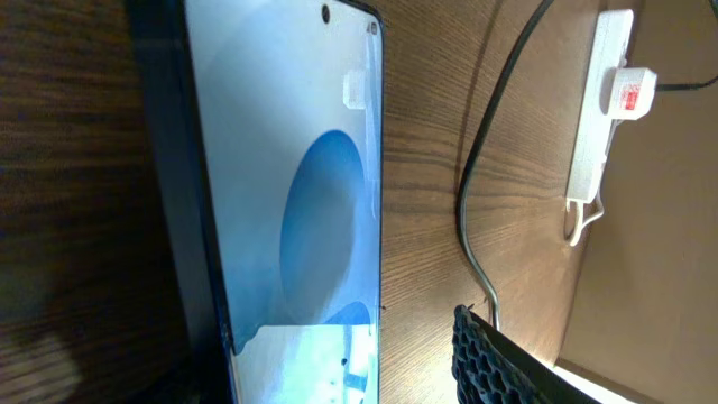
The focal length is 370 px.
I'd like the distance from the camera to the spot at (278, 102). Approximately 8 centimetres
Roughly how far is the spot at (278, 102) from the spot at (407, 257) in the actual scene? Approximately 10 centimetres
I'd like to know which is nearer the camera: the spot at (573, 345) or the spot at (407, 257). The spot at (407, 257)
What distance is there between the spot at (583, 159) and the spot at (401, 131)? Approximately 37 centimetres
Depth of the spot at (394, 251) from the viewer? Approximately 15 centimetres
